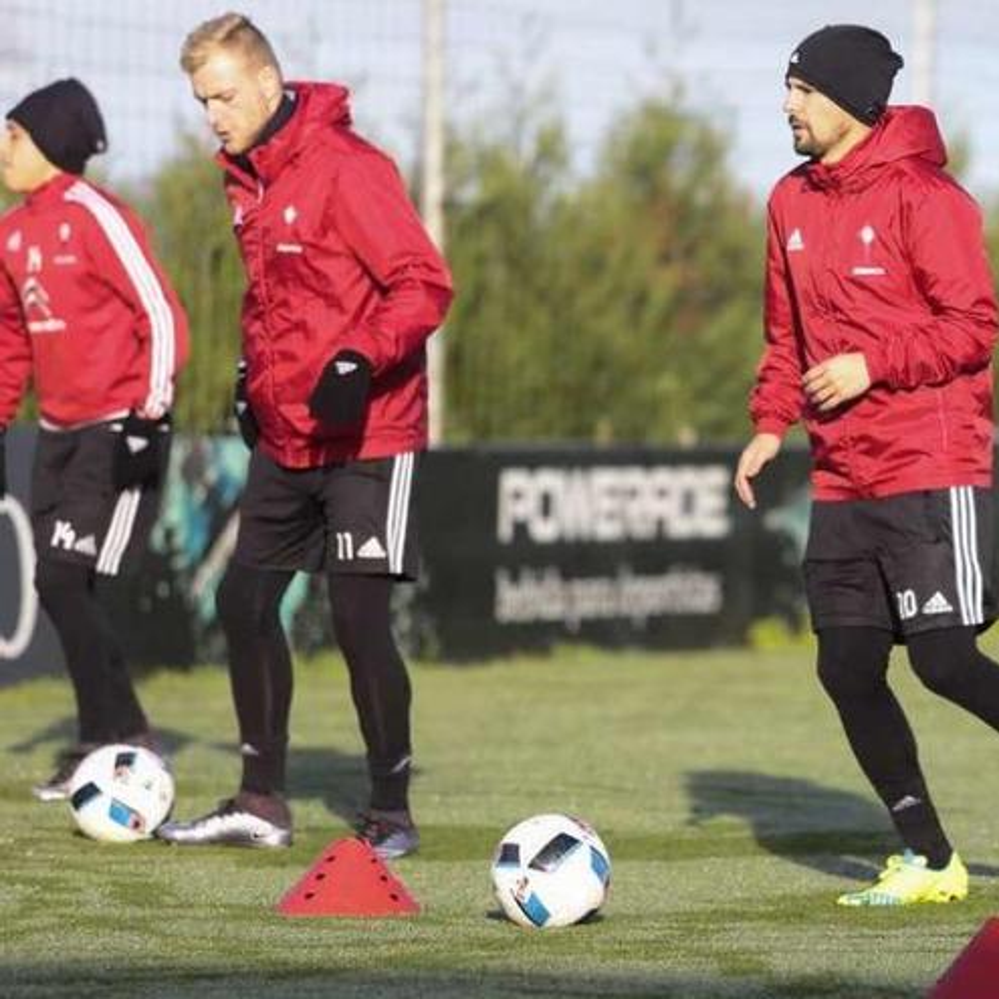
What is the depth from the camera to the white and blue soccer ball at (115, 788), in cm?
1705.0
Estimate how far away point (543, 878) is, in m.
14.145
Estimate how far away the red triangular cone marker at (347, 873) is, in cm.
1446.9
